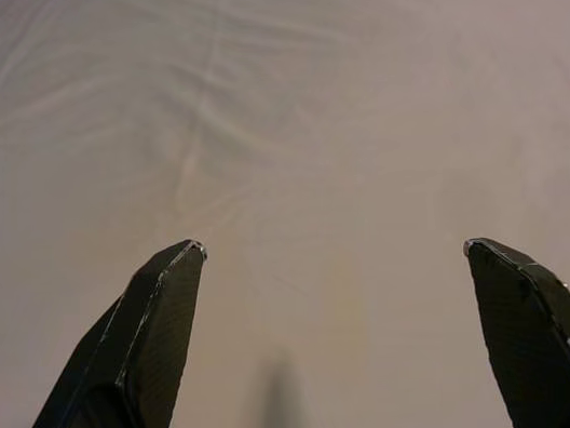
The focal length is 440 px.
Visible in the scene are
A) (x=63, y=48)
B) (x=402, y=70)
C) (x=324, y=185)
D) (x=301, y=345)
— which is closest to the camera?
(x=301, y=345)

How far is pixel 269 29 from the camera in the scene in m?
0.514

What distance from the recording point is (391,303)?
0.826ft

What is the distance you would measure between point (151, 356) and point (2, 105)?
47.4cm

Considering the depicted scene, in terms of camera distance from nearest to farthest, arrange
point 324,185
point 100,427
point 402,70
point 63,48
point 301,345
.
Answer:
point 100,427
point 301,345
point 324,185
point 402,70
point 63,48

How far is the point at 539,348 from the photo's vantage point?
2.93 inches

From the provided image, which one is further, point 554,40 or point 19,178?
point 554,40

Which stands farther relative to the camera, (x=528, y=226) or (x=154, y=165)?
(x=154, y=165)

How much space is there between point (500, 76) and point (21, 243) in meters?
0.422

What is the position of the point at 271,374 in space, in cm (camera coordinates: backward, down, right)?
(-23.5, 8.5, -0.7)

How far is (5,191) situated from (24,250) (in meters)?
0.074

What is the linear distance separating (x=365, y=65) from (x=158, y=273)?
395 mm

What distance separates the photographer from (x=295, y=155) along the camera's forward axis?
34.9 centimetres

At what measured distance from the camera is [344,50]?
1.505ft

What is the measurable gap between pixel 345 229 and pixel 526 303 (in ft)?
0.696

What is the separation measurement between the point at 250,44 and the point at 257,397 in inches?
15.12

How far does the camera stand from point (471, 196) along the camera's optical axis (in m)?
0.298

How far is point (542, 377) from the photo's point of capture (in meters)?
0.073

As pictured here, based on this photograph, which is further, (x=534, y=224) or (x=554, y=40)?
(x=554, y=40)

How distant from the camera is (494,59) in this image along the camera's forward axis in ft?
1.382

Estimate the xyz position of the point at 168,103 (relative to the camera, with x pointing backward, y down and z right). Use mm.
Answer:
(-424, -105, -110)

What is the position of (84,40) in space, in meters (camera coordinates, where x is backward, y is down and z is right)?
(-0.541, -0.210, -0.241)

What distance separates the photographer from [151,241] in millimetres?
307
